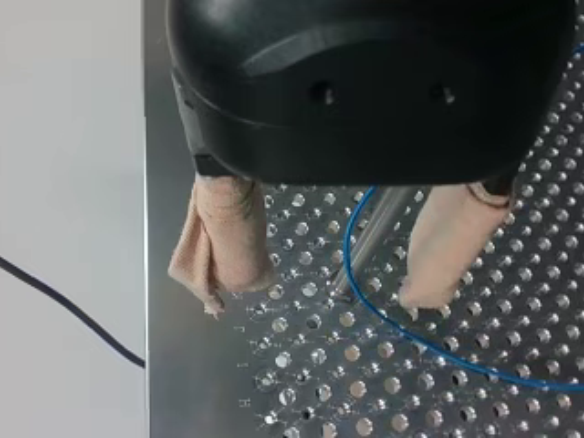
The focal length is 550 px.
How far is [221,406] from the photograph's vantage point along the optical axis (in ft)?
0.96

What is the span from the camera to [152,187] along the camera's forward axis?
13.64 inches

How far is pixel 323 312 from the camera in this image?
32.1 centimetres

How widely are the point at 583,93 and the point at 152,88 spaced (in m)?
0.32

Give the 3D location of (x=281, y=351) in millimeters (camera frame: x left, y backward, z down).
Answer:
(6, -309, 74)

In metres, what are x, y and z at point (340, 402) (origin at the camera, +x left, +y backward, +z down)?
(-0.026, -0.300, 0.100)

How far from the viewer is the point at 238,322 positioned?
313 mm

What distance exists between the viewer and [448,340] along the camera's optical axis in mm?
327

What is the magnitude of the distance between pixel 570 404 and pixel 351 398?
130mm

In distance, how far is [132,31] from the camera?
40.6cm

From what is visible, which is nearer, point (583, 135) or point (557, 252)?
point (557, 252)

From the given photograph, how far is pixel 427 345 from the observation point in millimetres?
318

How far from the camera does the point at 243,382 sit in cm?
29.9

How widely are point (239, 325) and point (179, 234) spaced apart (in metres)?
0.07

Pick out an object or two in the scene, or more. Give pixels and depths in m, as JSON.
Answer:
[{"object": "table", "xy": [557, 274], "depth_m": 0.352}, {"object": "metal post", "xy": [376, 227], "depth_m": 0.246}]

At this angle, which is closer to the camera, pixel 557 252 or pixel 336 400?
pixel 336 400

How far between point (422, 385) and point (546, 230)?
139 mm

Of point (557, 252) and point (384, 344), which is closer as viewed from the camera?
point (384, 344)
